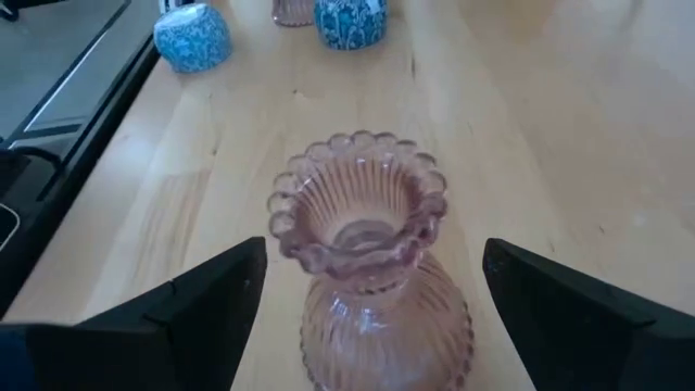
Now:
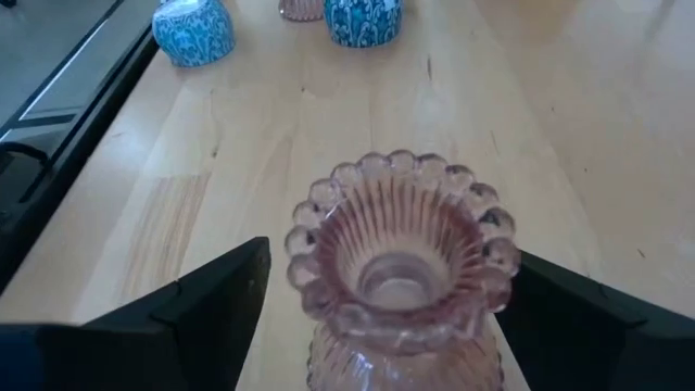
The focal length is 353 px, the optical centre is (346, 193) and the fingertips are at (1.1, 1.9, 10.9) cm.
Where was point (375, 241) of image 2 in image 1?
[347, 210]
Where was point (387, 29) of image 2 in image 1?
[373, 32]
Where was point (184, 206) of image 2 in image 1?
[187, 200]
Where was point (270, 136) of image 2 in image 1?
[265, 135]
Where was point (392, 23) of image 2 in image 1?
[378, 26]
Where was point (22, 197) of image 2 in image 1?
[39, 195]
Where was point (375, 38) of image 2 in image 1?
[362, 41]
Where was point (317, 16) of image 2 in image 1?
[308, 22]
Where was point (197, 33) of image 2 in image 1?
[195, 41]
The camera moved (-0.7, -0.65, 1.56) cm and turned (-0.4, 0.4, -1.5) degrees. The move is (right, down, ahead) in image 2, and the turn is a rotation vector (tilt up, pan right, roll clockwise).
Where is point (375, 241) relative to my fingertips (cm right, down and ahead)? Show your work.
In image 1: (347, 210)
Lens distortion: small
Without the rotation = (347, 210) rotated by (0.4, -0.4, 1.5) degrees = (344, 208)
Parallax in y = 208 - 241 = -33 px
Pixels from centre = 208 - 193 = 15 px
Depth = (focal length * move down - pixels from centre * move ahead) / parallax = (353 * (-0.65) - 15 * 1.56) / (-33) = (-229.45 - 23.4) / (-33) = -252.85 / (-33) = 7.7 cm
Right of the camera = (x - centre x) * depth / focal length = (375 - 346) * 7.7 / 353 = 0.6 cm
Down from the camera = (y - centre y) * depth / focal length = (241 - 193) * 7.7 / 353 = 1.0 cm
Offset = (right, down, depth) - fingertips = (0.6, 1.0, 7.7) - (1.1, 1.9, 10.9) = (-0.5, -0.9, -3.2) cm
Between the fingers? no
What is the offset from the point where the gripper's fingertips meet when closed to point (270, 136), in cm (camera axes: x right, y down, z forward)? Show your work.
In image 1: (265, 135)
Lens distortion: small
Without the rotation = (265, 135) rotated by (0.4, -0.4, 1.5) degrees = (264, 130)
Parallax in x = 264 - 270 = -6 px, too small to triangulate
Estimated depth: about 21.8 cm
Right of the camera = (x - centre x) * depth / focal length = (270 - 346) * 21.8 / 353 = -4.7 cm
Down from the camera = (y - centre y) * depth / focal length = (136 - 193) * 21.8 / 353 = -3.5 cm
Offset = (right, down, depth) - fingertips = (-4.7, -3.5, 21.8) - (1.1, 1.9, 10.9) = (-5.8, -5.4, 10.9) cm
Between the fingers? no
